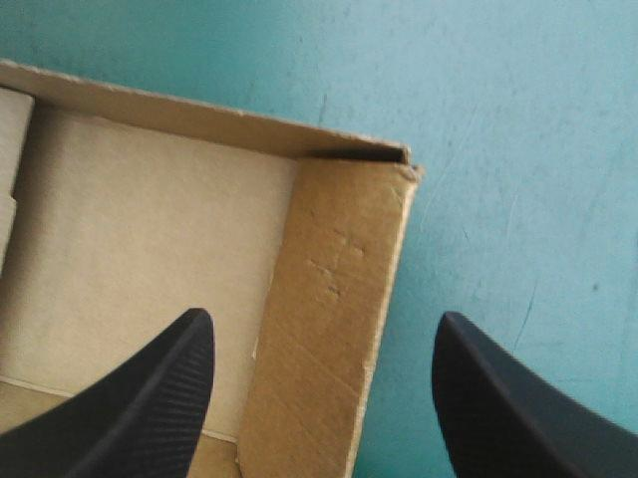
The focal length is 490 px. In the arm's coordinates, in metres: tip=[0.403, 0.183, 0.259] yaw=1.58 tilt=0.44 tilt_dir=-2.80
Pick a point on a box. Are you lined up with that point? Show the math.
Box: pixel (162, 204)
Going straight down, the gripper lands at: (361, 286)
Offset right in the image ≈ -0.122 m
Offset up in the image ≈ 0.046 m
Image right, in the arm's axes = (cos(yaw), sin(yaw)) = (cos(1.58), sin(1.58)) = (-0.009, 1.000)
Image up, in the arm's axes = (-sin(yaw), cos(yaw)) = (-1.000, -0.009)
Move = offset right × image right + offset up × image up = -0.122 × (-0.009, 1.000) + 0.046 × (-1.000, -0.009) = (-0.045, -0.122) m
Goal = tip + move = (0.403, 0.183) + (-0.045, -0.122) = (0.358, 0.061) m
Length of the move = √((-0.045)² + (-0.122)²) = 0.130 m
Lined up (within 0.02 m)? 0.130 ≥ 0.02, so no
